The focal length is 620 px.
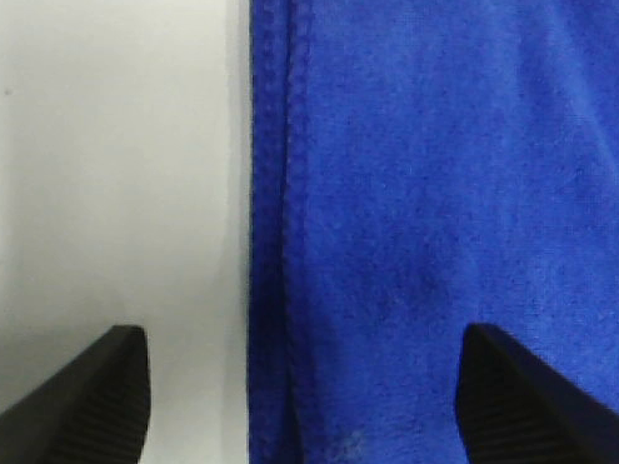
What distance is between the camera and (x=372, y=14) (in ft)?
0.449

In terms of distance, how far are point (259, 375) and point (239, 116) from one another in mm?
54

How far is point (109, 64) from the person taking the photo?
11.8 centimetres

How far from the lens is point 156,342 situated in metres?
0.127

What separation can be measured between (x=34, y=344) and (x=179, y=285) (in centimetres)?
2.9

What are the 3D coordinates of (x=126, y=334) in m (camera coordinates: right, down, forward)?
(-0.033, 0.018, 0.111)

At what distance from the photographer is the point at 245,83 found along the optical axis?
130mm

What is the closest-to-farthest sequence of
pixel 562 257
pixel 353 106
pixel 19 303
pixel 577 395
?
pixel 577 395 → pixel 19 303 → pixel 353 106 → pixel 562 257

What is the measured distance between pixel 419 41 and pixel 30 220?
9.3 cm

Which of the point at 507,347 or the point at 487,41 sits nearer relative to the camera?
the point at 507,347

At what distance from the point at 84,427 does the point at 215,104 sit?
6.7 centimetres

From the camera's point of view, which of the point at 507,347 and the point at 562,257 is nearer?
the point at 507,347

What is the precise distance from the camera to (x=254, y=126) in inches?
5.05

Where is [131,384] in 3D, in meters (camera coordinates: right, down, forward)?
(-0.031, 0.027, 0.110)

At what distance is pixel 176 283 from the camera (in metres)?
0.128

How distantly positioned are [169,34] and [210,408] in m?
0.078

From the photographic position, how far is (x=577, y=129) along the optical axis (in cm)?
16.3

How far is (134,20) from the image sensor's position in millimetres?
120

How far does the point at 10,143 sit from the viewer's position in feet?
0.371

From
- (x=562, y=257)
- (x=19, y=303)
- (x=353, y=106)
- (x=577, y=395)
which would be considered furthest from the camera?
(x=562, y=257)

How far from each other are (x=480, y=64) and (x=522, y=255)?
1.93 inches

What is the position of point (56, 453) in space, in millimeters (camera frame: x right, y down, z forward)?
(-32, 28, 80)

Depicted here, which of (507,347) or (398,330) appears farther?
(398,330)
